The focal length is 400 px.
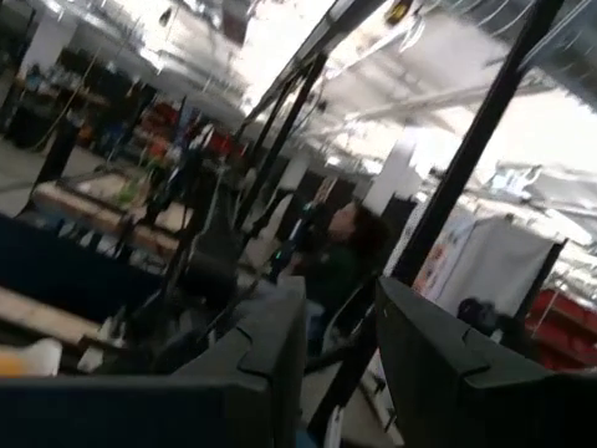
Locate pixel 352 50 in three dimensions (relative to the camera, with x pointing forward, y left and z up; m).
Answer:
(4.289, -0.578, 1.851)

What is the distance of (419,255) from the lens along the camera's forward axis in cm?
72.1

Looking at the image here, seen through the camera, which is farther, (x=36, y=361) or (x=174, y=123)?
(x=174, y=123)

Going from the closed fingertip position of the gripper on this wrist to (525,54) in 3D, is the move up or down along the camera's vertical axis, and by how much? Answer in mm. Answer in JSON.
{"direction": "up", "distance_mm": 314}

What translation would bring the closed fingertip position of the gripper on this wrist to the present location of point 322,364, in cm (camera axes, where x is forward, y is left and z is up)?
(63.6, -3.2, -24.0)

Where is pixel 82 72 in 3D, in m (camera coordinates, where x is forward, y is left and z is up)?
(4.960, 2.632, 1.845)

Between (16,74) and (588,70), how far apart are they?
19.102 ft

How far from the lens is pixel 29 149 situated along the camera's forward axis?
5156mm

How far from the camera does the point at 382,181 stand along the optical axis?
4946 mm

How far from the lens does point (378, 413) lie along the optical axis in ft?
10.51

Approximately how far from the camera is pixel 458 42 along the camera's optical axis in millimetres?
3368

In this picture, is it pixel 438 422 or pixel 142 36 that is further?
pixel 142 36

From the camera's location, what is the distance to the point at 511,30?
2443 mm

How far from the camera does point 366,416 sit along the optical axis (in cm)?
307.0

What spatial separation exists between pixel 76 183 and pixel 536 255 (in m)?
2.71

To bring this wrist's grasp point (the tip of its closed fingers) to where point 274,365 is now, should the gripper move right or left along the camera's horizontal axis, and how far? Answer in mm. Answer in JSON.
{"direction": "left", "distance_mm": 17}

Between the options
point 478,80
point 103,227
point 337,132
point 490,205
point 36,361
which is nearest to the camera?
point 36,361

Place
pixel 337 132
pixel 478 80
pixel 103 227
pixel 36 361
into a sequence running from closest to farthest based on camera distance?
1. pixel 36 361
2. pixel 103 227
3. pixel 478 80
4. pixel 337 132

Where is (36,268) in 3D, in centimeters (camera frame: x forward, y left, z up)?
(155.4, 100.2, -16.9)

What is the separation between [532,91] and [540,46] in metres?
3.13

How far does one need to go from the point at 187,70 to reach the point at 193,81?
0.15 m

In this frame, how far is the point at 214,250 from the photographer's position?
20.27 inches

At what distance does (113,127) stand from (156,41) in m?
1.17

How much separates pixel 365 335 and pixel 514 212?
15.495 ft

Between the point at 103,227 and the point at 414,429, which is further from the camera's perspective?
the point at 103,227

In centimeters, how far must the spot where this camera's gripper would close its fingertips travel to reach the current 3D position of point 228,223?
48.0

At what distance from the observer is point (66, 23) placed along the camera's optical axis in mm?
4868
